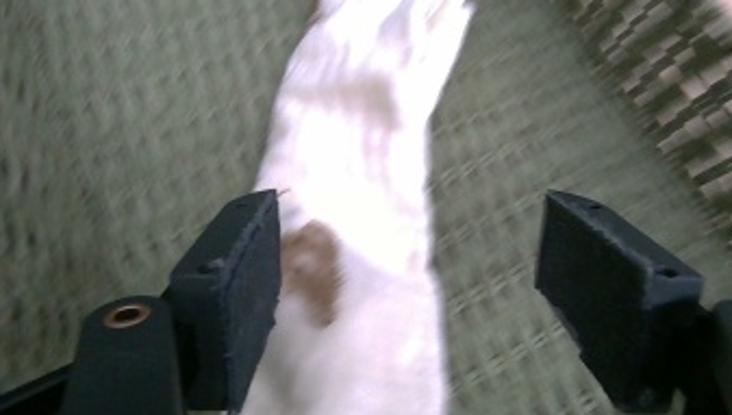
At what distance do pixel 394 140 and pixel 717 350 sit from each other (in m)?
0.156

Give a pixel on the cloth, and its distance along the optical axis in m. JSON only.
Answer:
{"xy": [366, 218], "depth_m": 0.194}

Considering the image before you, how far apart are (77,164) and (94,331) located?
167 mm

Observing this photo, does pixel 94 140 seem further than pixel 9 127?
Yes

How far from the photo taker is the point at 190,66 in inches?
8.64

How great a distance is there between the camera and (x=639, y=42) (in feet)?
0.691

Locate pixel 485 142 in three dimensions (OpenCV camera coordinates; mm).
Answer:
(57, -31, 222)

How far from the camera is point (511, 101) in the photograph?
0.230 meters

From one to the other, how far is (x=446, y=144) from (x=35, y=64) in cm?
19.1

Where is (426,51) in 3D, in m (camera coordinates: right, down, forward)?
(0.029, -0.074, 0.221)

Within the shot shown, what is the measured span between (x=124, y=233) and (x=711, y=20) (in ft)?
0.809

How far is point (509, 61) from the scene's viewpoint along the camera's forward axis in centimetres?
23.6

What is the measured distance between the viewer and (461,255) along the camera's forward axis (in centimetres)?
20.5

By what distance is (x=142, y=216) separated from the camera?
197 millimetres

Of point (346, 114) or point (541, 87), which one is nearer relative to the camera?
point (346, 114)

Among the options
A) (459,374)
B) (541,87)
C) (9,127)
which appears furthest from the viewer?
(541,87)

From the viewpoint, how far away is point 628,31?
0.214 m

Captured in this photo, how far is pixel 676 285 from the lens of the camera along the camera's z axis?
0.221ft
